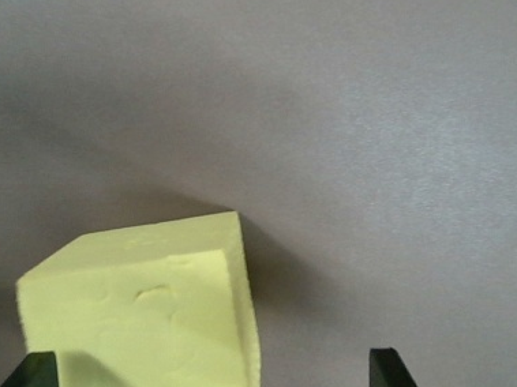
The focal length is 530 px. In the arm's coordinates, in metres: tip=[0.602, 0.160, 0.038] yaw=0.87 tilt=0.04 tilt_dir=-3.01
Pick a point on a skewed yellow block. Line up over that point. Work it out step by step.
Skewed yellow block: pixel (142, 308)
Going straight down, the gripper lands at: (215, 356)
Gap right in the picture ≈ -0.020 m
Gap up in the picture ≈ 0.020 m
Picture right, in the arm's axes = (cos(yaw), sin(yaw)) = (cos(0.87), sin(0.87)) = (0.645, 0.764)
Picture up, in the arm's axes = (-sin(yaw), cos(yaw)) = (-0.764, 0.645)
Move = gap right · picture right + gap up · picture up = -0.020 · (0.645, 0.764) + 0.020 · (-0.764, 0.645) = (-0.028, -0.002) m
Target = tip + move = (0.602, 0.160) + (-0.028, -0.002) = (0.574, 0.158) m
Length of the move = √((-0.028)² + (-0.002)²) = 0.028 m
Already lined up (within 0.02 m)? 0.028 ≥ 0.02, so no
